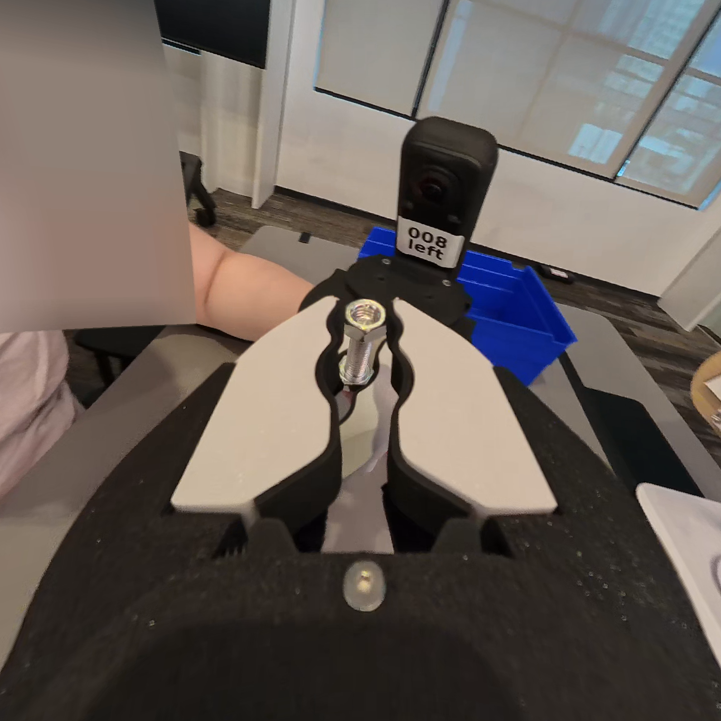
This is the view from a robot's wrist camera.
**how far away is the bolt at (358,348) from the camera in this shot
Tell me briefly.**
0.15m.

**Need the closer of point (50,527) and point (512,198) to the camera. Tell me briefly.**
Point (50,527).

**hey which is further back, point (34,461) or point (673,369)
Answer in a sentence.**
Point (673,369) is more distant.

